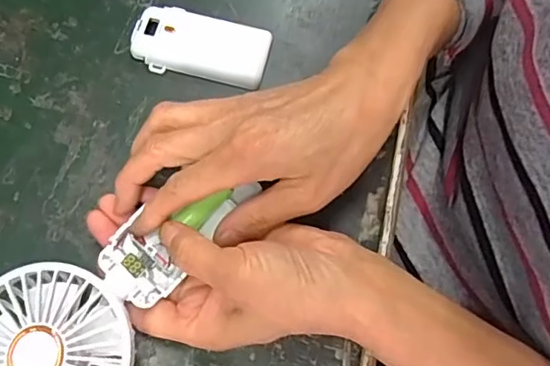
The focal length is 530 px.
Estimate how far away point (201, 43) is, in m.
0.36
